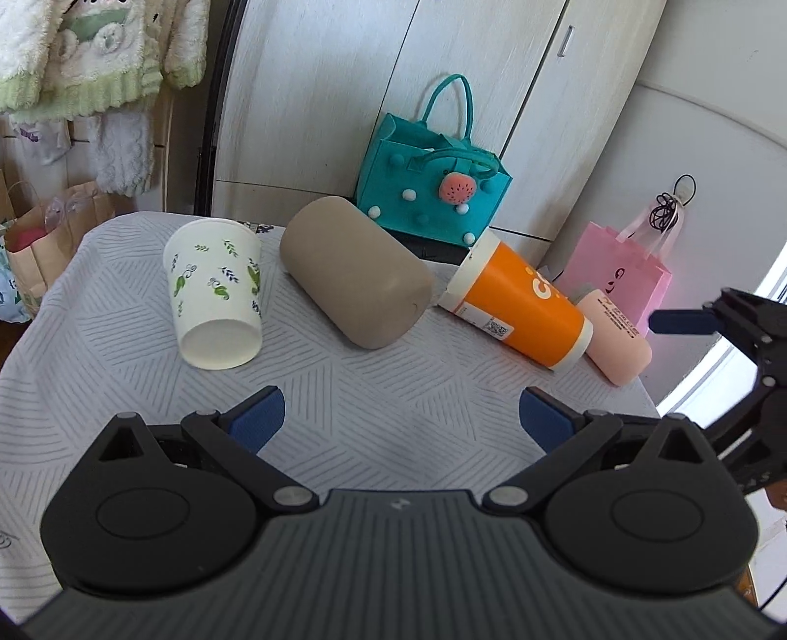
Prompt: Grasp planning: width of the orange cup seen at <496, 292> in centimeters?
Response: Maybe 6 cm.

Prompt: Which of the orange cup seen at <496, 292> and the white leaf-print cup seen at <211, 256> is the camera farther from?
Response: The more distant is the orange cup.

